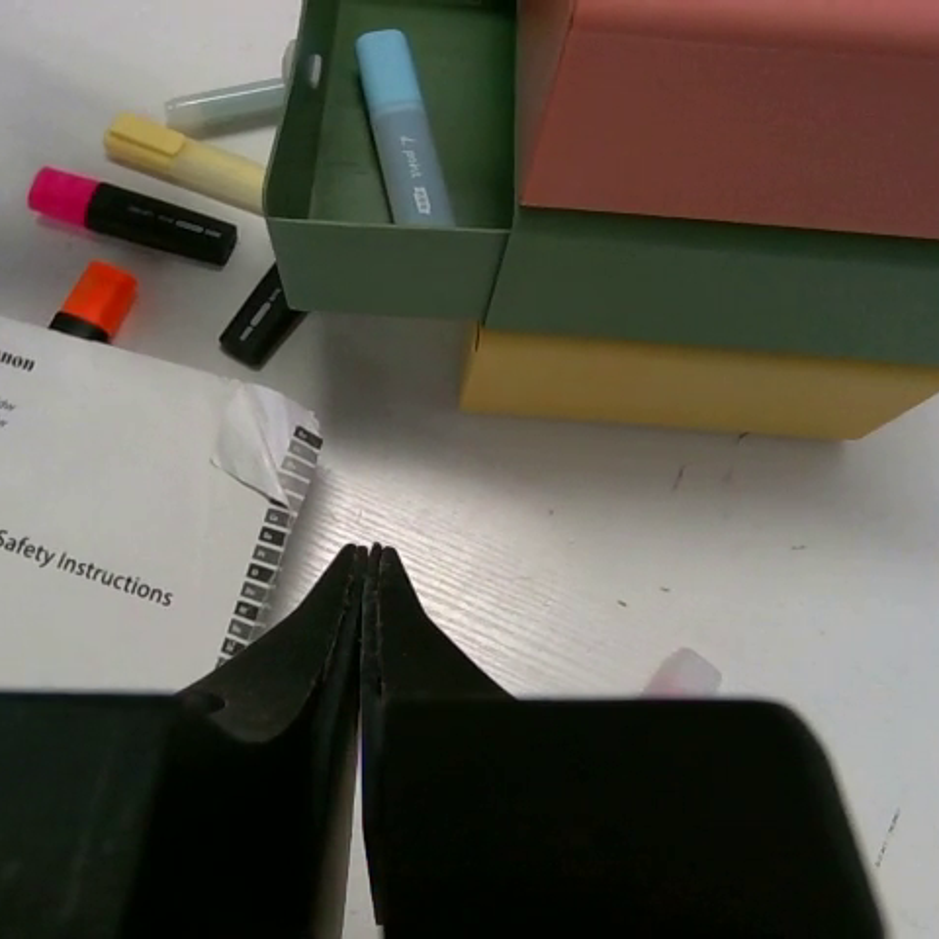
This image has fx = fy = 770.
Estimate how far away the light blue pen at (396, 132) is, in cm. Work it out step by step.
Physical size ≈ 2.2 cm
Endpoints: (375, 138), (428, 124)
Size in pixels = √((428 − 375)² + (138 − 124)²) = 55 px
Depth = focal length × physical size ÷ size in pixels = 770 × 2.2 ÷ 55 = 30.8 cm
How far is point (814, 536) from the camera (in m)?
0.36
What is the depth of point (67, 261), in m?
0.39
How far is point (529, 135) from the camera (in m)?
0.22
